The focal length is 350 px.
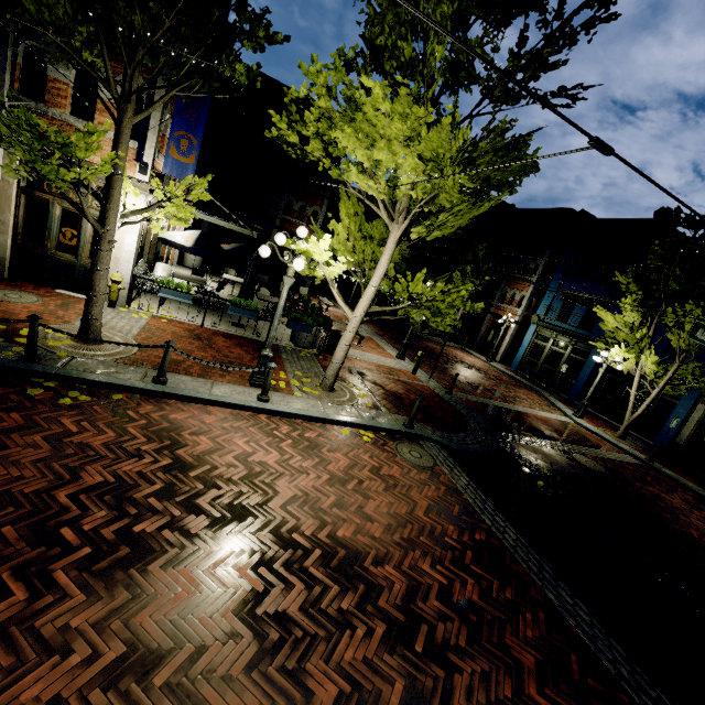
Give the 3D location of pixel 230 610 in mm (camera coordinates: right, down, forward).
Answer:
(-1190, 2526, 3447)

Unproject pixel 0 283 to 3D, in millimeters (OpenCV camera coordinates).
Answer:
(-8775, -1717, 8789)

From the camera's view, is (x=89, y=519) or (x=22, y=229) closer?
(x=89, y=519)

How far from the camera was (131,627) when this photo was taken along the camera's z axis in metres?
3.04

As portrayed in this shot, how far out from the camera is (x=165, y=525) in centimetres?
409

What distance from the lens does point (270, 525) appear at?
15.1ft

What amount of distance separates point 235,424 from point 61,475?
106 inches

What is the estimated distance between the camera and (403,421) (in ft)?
30.1

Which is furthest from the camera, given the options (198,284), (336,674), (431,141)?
(198,284)

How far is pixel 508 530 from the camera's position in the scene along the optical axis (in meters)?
6.35

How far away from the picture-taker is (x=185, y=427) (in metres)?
5.98

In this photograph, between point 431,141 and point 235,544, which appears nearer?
point 235,544

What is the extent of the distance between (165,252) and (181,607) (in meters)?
15.8

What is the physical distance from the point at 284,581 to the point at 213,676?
1.11m

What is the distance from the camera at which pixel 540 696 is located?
369cm

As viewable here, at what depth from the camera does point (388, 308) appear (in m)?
8.52

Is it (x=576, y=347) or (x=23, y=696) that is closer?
(x=23, y=696)

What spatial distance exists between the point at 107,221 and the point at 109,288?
11.2 ft

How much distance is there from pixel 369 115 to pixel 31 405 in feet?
22.6

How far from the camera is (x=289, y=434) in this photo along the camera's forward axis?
6.92 meters

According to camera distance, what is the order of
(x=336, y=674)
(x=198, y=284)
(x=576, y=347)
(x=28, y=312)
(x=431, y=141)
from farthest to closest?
(x=576, y=347), (x=198, y=284), (x=28, y=312), (x=431, y=141), (x=336, y=674)

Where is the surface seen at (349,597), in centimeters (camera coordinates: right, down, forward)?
(-3, 279, 402)

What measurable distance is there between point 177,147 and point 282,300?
5.52m
